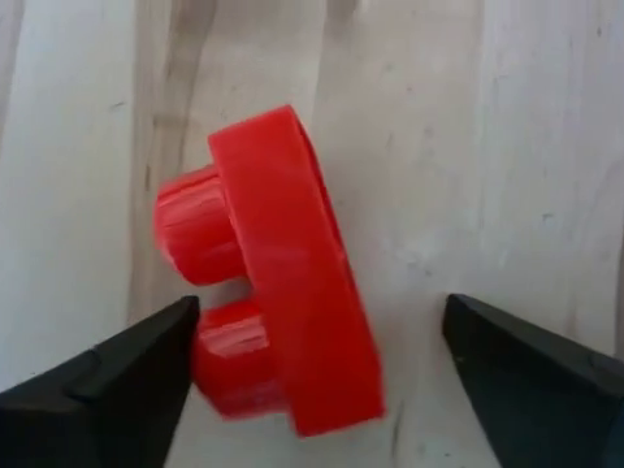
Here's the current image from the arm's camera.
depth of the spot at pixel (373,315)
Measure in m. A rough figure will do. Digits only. 0.11
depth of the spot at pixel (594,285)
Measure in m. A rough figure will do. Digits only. 0.11
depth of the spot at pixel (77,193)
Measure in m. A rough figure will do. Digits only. 0.11
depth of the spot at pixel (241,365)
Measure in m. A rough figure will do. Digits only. 0.08
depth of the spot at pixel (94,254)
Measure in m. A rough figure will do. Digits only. 0.11
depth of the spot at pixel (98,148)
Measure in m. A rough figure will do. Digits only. 0.11
